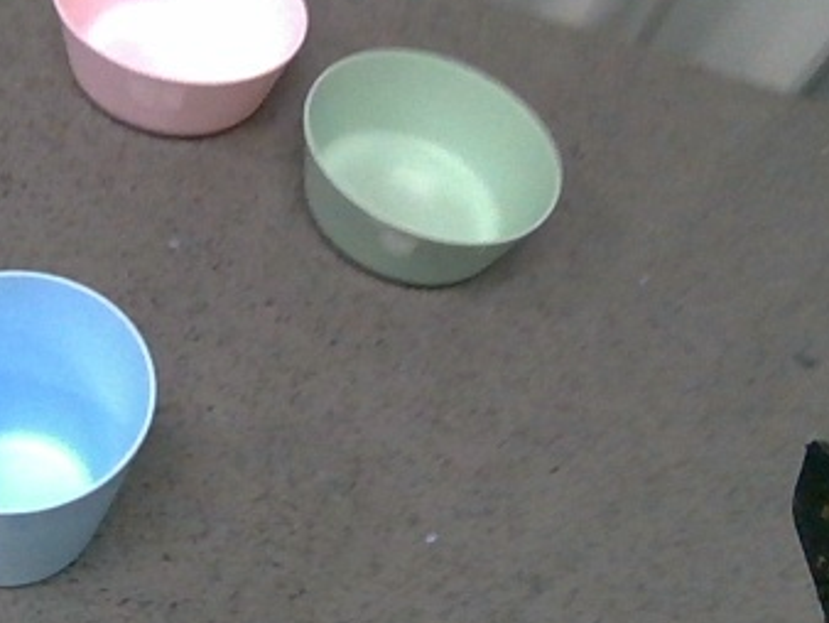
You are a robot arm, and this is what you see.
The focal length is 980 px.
Relative to the fingertips, the closer of the pink round plastic bowl seen at (182, 18) and the free blue cup seen at (25, 361) is the free blue cup.
The lateral offset of the green round plastic bowl seen at (432, 170) from the gripper fingertips is 58 millimetres right.
In the pointing direction, the distance still to close between the jaws and the green round plastic bowl seen at (432, 170) is 360 millimetres.
